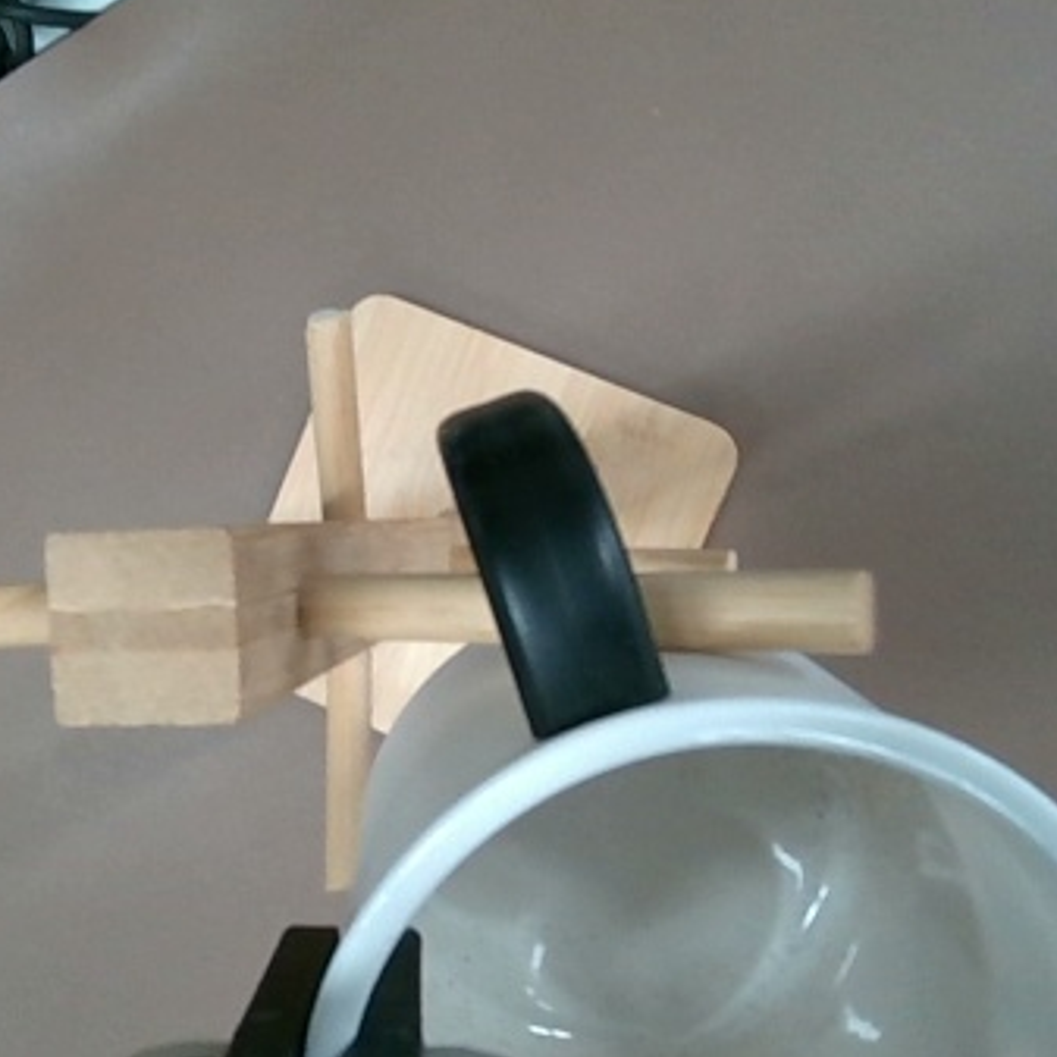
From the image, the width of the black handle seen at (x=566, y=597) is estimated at 1.5 cm.
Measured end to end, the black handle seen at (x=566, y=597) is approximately 3.8 cm.
